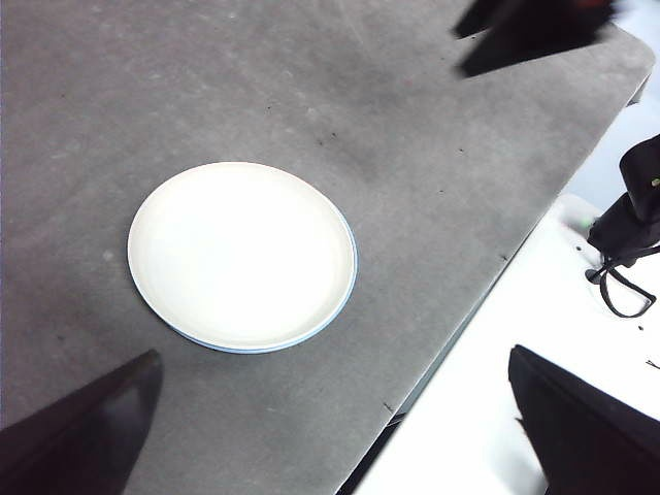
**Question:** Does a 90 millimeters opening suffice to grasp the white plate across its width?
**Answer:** No.

